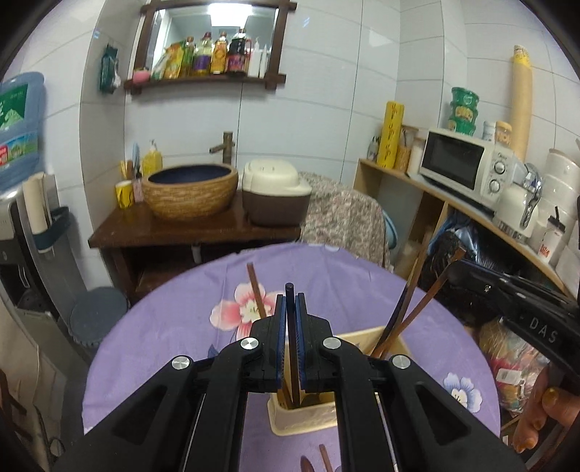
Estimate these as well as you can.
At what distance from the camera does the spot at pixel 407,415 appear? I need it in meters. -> 0.040 m.
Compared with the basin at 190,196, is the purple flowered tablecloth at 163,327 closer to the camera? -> Yes.
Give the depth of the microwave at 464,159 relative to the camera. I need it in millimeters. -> 631 mm.
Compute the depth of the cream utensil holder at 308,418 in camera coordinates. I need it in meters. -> 0.164 m.
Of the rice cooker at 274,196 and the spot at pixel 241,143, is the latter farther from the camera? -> Yes.
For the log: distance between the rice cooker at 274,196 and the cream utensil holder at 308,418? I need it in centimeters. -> 57.5 cm.
